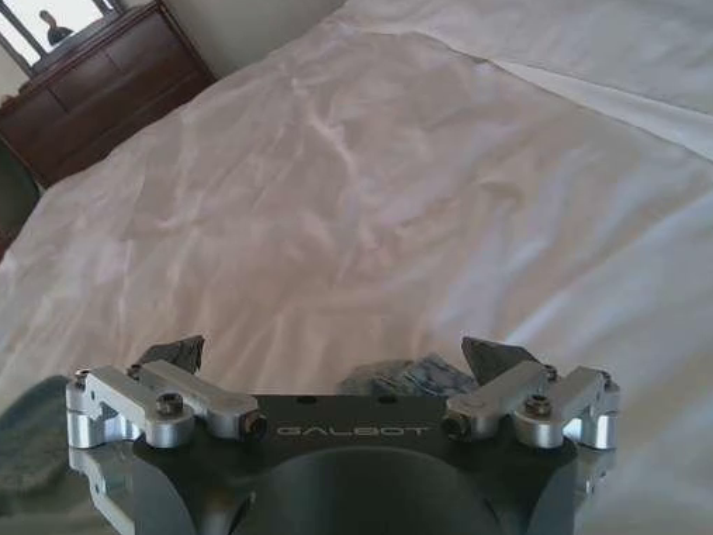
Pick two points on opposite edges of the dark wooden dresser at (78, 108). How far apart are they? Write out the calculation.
Physical size ≈ 109.9 cm
Edge pixels: (13, 152), (185, 37)
Size in the image = √((185 - 13)² + (152 - 37)²) = 207 px
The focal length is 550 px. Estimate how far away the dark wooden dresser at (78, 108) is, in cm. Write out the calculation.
Distance = focal length × physical size / size in the image = 550 × 109.9 / 207 = 292.0 cm
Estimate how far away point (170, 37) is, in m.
2.834
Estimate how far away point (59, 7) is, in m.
3.062
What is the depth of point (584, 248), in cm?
40.0
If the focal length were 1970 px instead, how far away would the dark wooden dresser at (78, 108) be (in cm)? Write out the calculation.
Distance = focal length × physical size / size in the image = 1970 × 109.9 / 207 = 1045.9 cm
